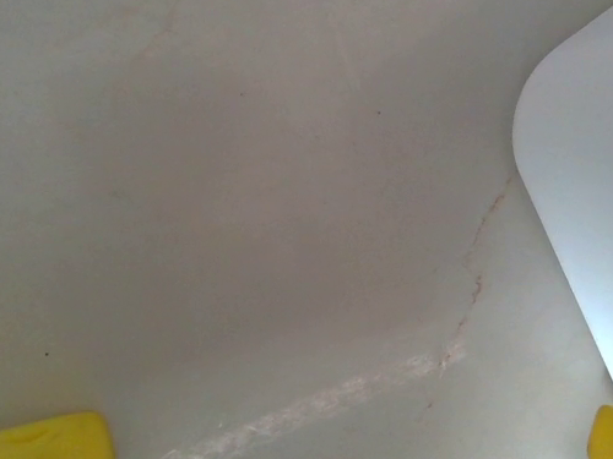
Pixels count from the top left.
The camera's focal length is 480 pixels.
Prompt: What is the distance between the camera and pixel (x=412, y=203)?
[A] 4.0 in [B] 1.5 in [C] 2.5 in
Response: [A] 4.0 in

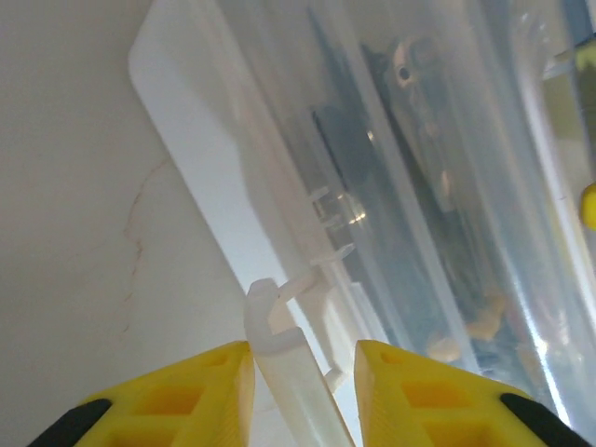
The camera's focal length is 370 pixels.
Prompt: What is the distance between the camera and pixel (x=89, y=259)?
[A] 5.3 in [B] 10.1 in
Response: [A] 5.3 in

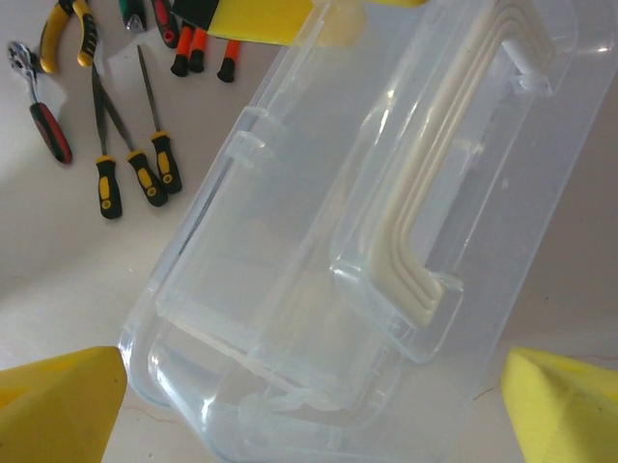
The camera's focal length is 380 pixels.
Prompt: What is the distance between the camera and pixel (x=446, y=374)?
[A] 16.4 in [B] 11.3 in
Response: [B] 11.3 in

